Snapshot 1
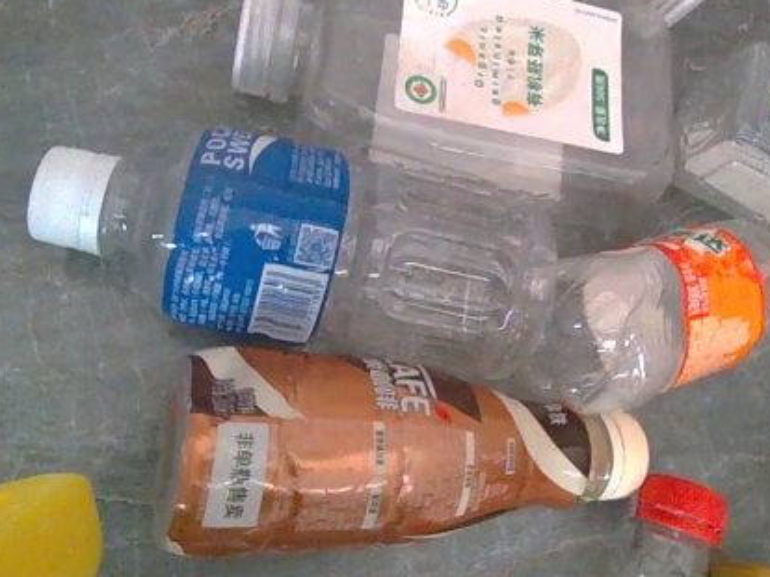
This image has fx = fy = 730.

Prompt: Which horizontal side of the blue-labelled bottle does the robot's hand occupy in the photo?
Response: right

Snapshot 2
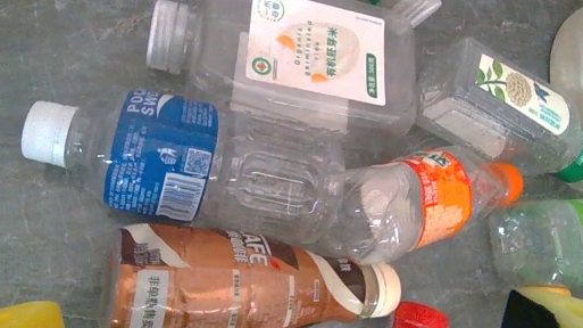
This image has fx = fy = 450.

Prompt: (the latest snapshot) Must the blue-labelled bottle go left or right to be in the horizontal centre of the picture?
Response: right

